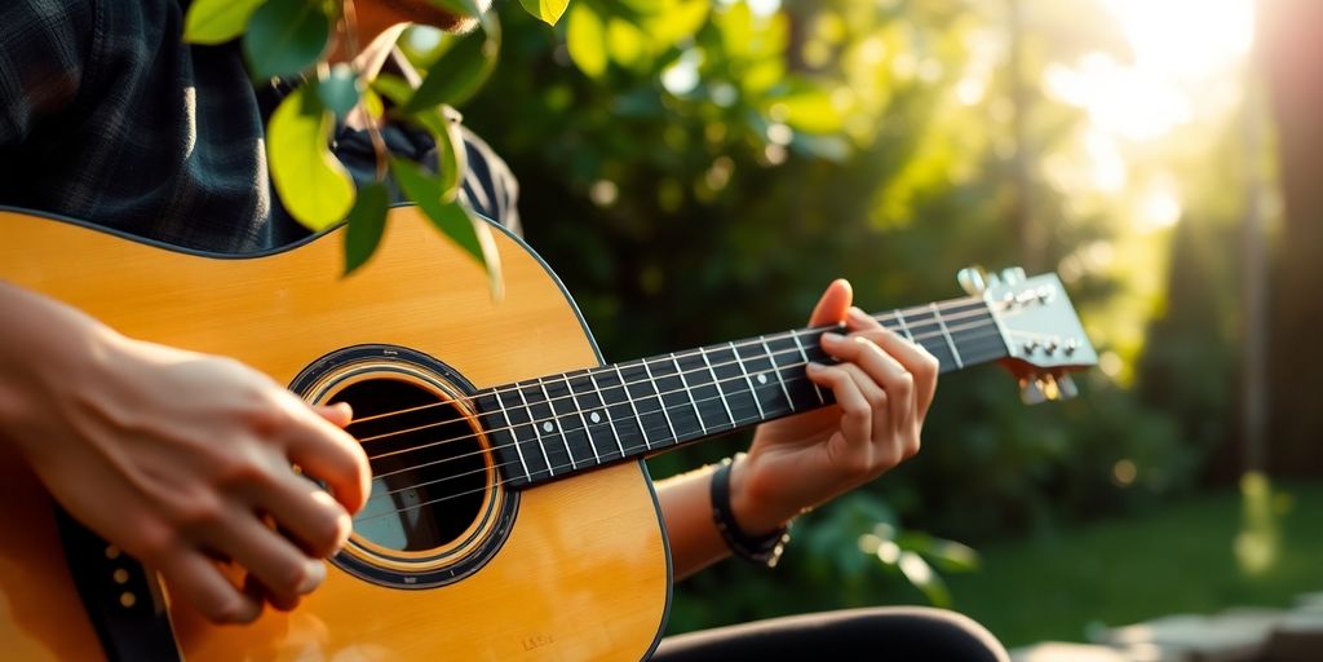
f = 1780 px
Taking its longest dimension, the bracelet measures about 7.0 cm.
The bracelet is at a depth of 109.7 cm.
